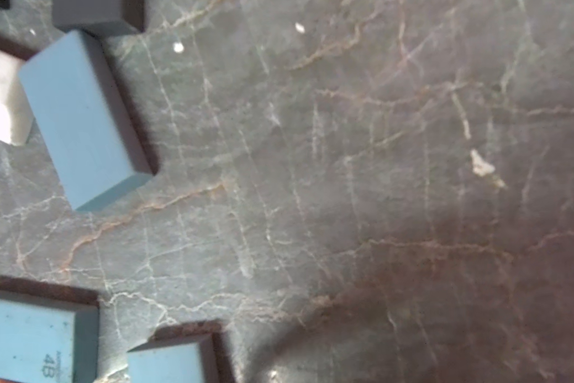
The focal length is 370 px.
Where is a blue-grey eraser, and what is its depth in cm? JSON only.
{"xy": [67, 78], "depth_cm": 11.1}
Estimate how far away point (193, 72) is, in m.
0.114
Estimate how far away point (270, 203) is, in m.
0.111
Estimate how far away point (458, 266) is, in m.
0.102
